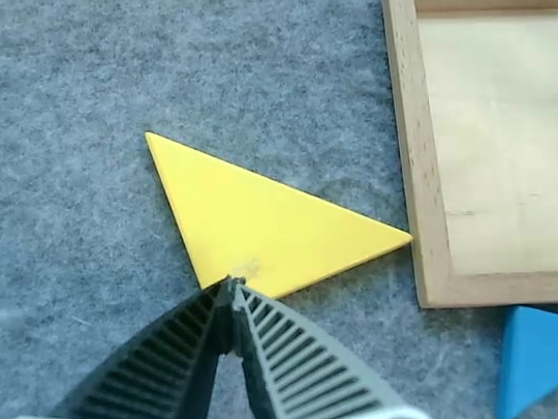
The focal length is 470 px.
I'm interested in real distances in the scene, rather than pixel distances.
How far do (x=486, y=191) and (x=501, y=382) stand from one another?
6.0 centimetres

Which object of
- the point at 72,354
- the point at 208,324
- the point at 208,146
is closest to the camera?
the point at 208,324

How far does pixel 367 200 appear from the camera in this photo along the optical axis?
15.9 centimetres

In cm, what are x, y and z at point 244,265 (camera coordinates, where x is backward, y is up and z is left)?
(-14.2, -1.7, 1.1)

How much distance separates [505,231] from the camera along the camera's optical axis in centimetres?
15.5

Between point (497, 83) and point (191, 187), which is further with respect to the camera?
point (497, 83)

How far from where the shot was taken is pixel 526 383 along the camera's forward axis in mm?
135

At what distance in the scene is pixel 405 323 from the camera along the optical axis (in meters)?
0.15

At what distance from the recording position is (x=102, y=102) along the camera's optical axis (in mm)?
168

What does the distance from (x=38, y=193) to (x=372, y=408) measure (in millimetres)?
131

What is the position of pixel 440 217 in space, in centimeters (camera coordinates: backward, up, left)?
(-15.0, -0.3, -5.1)

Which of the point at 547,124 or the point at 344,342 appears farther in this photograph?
the point at 547,124

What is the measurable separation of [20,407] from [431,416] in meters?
0.12

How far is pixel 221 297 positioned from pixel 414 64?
0.11 metres

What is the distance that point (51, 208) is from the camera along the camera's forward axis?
15.6 cm

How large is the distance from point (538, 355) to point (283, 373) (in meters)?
0.09

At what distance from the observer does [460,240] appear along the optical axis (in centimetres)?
15.4

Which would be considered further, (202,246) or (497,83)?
(497,83)

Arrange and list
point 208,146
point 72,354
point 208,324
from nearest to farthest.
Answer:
point 208,324 < point 72,354 < point 208,146

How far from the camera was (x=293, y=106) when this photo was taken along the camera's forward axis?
0.17 metres

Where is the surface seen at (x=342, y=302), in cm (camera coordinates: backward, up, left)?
(-14.8, -3.0, -2.0)

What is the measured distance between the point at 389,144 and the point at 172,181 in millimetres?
76

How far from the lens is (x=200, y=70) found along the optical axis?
172mm
